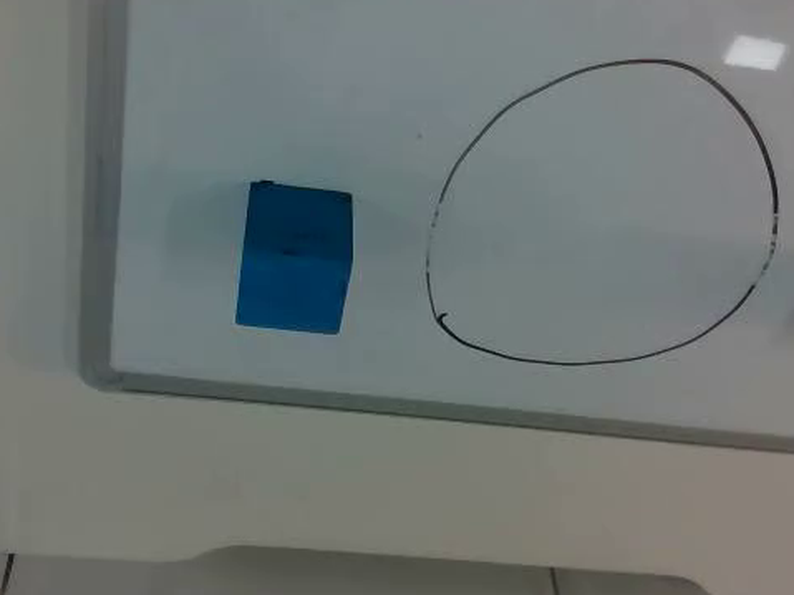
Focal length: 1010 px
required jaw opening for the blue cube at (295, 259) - 1.9 inches
